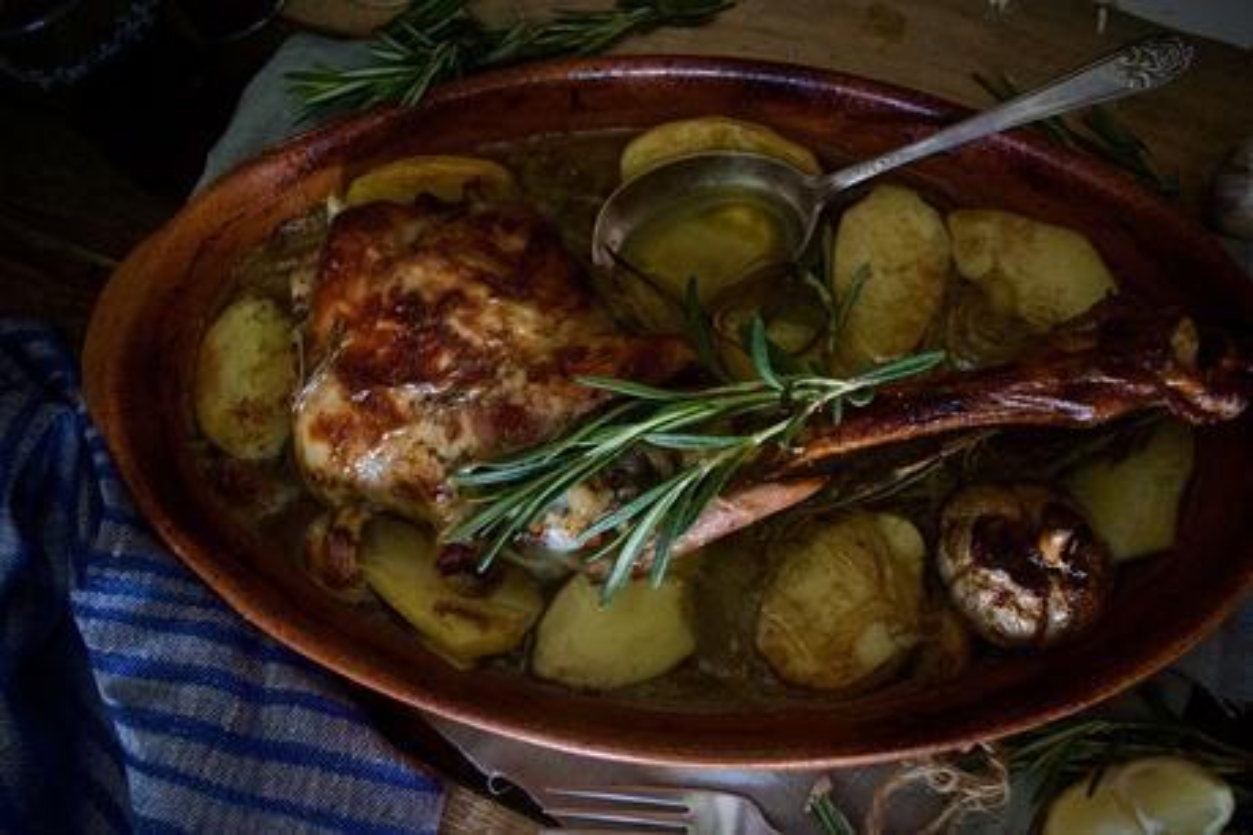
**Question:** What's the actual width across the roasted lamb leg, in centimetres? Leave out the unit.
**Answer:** 10.5

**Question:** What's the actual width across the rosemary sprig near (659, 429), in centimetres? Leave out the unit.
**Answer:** 4.4

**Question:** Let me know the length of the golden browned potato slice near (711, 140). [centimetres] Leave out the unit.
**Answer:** 6.0

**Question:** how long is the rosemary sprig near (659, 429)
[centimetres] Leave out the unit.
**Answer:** 14.6

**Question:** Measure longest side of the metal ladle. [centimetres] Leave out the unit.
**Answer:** 19.5

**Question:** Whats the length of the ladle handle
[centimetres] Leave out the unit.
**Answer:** 11.7

